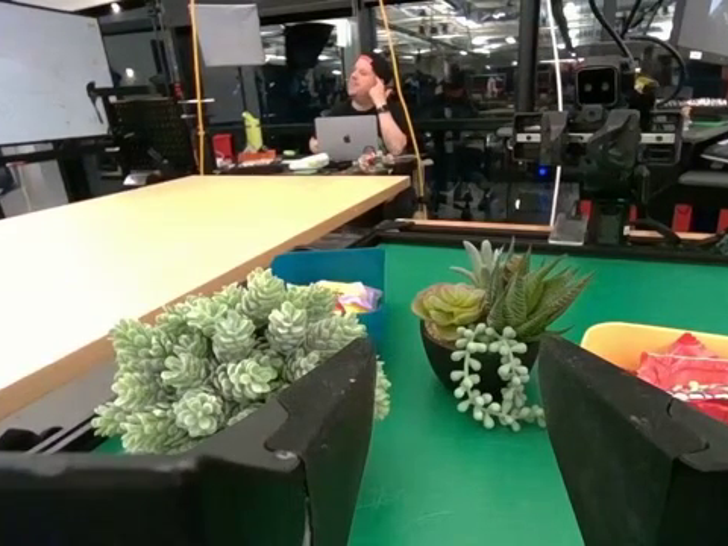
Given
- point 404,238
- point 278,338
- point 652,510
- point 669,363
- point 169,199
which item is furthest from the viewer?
point 169,199

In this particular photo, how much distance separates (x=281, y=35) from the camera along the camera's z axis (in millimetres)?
3452

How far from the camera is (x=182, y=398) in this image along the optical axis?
0.258 m

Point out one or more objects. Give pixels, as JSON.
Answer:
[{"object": "red packets", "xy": [724, 393]}]

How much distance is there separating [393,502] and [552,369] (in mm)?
240

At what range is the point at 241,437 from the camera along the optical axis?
0.067m

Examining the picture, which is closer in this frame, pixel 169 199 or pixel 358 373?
pixel 358 373

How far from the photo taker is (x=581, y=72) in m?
0.525

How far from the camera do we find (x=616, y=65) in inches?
19.64

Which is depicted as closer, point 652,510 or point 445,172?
point 652,510

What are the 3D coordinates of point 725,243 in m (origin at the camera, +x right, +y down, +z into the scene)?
(0.495, -0.041, 0.625)

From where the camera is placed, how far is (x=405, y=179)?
4.340 ft

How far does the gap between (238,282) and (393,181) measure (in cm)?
67.8

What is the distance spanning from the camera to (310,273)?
0.583 meters

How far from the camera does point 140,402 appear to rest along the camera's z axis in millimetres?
264

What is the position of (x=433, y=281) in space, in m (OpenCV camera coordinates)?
(0.093, 0.011, 0.647)

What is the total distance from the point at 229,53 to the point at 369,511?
11.932ft

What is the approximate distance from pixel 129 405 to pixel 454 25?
3512 millimetres
